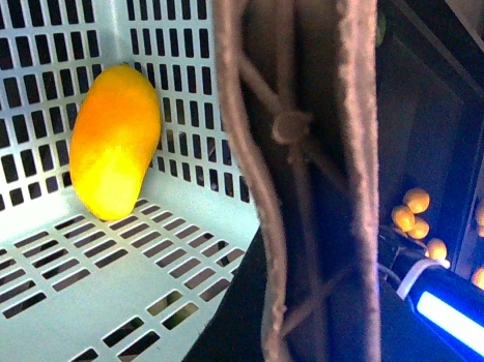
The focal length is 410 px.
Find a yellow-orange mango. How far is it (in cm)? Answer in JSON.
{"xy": [116, 140], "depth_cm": 28.5}
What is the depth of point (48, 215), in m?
0.31
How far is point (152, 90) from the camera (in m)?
0.31
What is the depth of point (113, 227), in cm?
31.2
